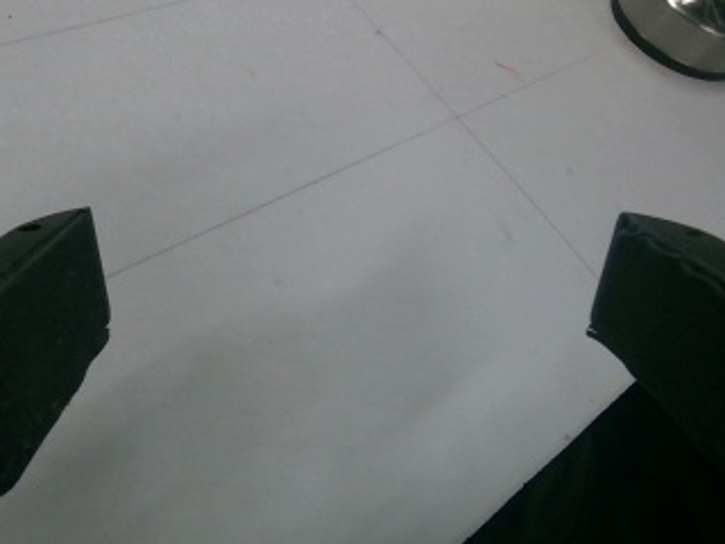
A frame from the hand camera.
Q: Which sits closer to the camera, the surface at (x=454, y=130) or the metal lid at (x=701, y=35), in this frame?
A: The surface at (x=454, y=130).
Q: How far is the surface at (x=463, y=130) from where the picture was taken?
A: 7.5 inches.
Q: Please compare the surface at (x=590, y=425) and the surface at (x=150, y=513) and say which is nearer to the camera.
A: The surface at (x=150, y=513).
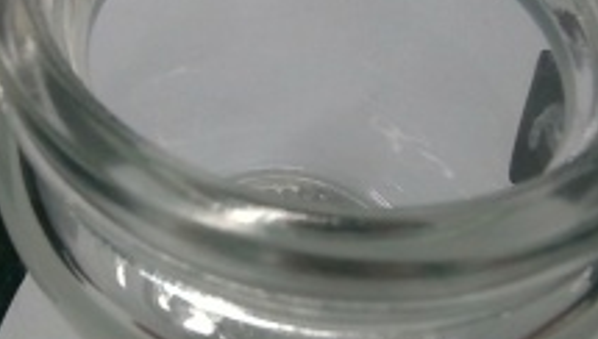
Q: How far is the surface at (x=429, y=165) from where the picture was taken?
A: 6.7 inches.
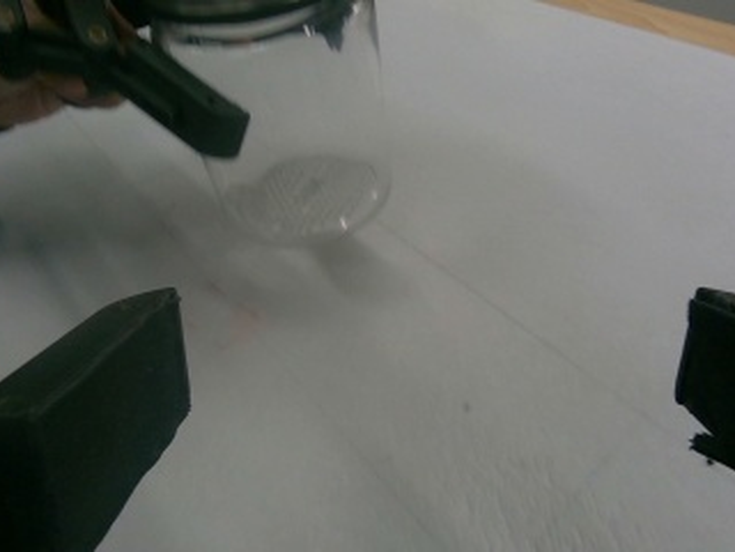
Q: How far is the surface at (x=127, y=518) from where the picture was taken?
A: 7.6 inches.
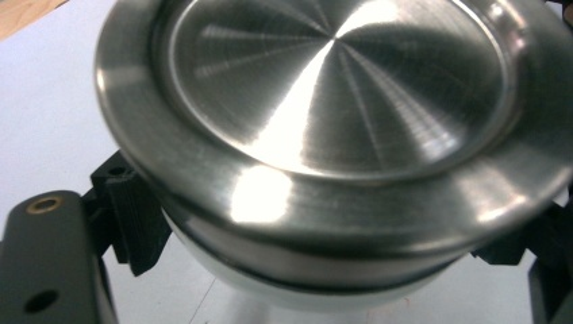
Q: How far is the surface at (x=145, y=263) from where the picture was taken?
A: 3.2 inches.
